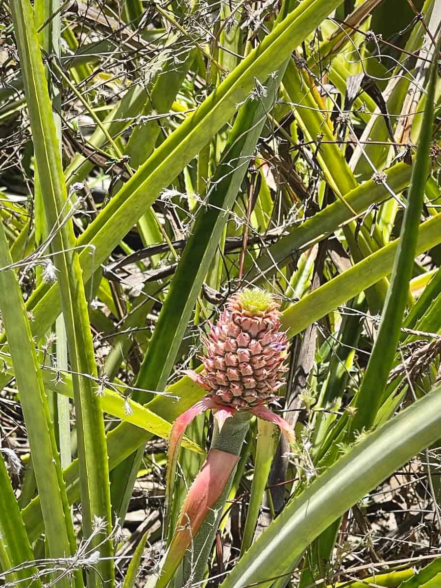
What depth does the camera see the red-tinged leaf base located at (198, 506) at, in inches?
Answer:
32 in
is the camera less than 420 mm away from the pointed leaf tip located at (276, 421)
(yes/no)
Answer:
no
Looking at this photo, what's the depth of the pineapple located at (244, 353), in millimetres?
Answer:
810 mm
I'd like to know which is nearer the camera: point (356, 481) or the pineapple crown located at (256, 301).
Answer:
point (356, 481)
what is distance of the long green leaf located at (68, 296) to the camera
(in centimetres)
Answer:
80 cm
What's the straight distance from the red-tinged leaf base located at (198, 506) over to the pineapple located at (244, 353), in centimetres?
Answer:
14 cm
